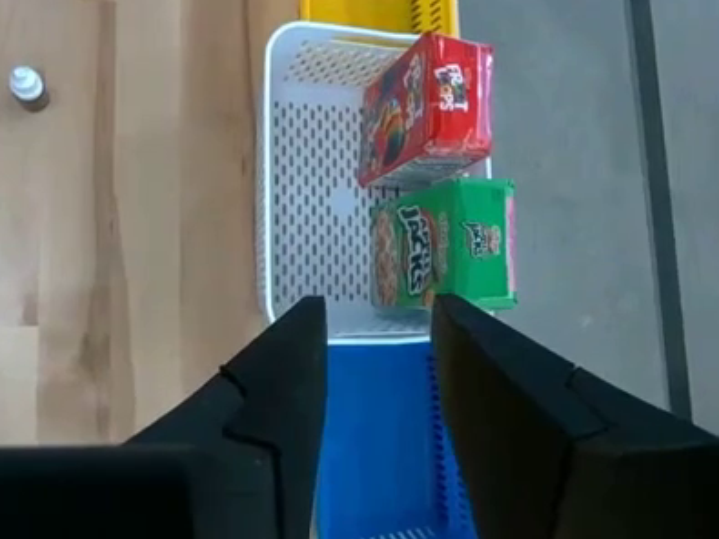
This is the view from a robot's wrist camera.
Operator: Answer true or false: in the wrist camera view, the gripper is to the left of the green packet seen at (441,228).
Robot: True
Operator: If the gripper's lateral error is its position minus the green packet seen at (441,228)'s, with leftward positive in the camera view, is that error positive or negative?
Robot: Positive
